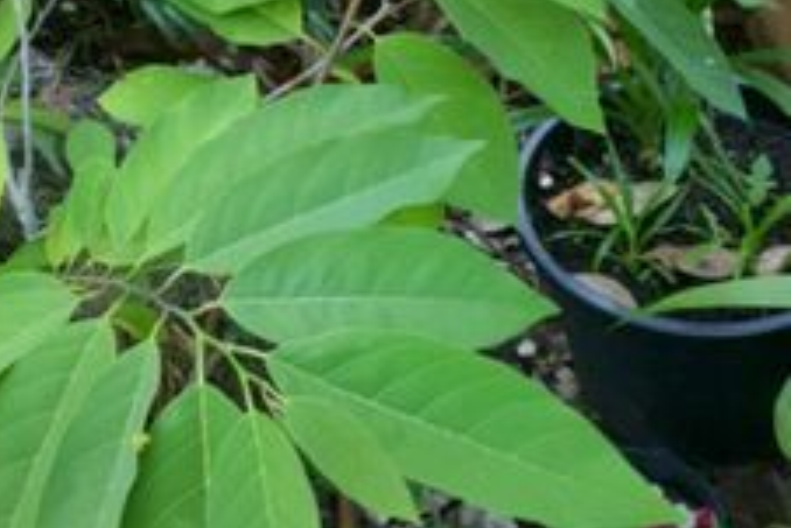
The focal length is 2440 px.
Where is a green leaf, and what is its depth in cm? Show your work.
Location: (474, 428)
Edge pixels: (288, 344), (670, 519)
Size in pixels = √((670 − 288)² + (519 − 344)²) = 420 px
True size ≈ 20.5 cm
Distance from the camera = focal length × true size / size in pixels = 2440 × 20.5 / 420 = 119.1 cm
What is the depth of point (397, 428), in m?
1.207
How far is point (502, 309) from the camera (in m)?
1.246
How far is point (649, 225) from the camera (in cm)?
212.8
